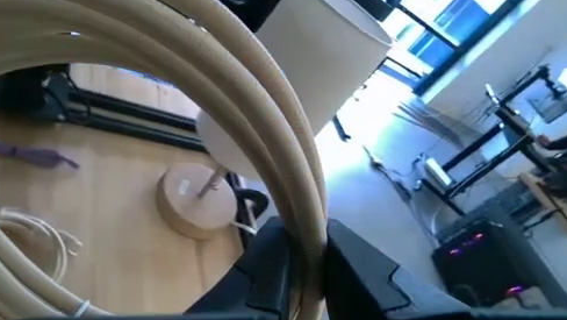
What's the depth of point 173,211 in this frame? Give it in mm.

About 597 mm

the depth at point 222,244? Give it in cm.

About 65 cm

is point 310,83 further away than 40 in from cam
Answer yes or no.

No

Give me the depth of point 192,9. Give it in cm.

About 7 cm

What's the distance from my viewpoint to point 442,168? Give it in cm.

About 400 cm

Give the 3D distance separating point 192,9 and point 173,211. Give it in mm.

About 559 mm

